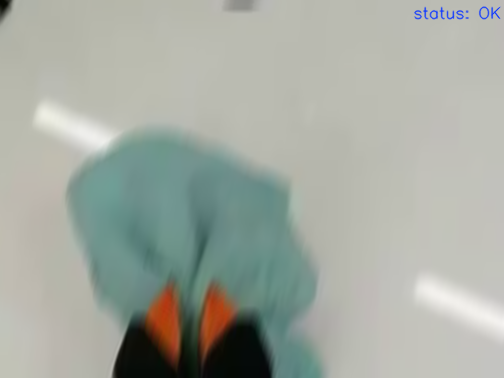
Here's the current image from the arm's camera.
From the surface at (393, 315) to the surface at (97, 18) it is 14.6 inches.
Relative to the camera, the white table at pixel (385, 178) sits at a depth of 13.7 inches.
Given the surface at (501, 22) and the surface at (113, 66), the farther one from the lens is the surface at (501, 22).
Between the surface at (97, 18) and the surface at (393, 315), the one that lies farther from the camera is the surface at (97, 18).
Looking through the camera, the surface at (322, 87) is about 15.0 inches away.
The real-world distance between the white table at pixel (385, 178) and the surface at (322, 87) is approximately 4.0 inches.
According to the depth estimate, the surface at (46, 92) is 13.3 inches from the camera.
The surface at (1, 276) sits 10.4 inches from the camera.
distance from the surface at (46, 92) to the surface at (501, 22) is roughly 17.2 inches
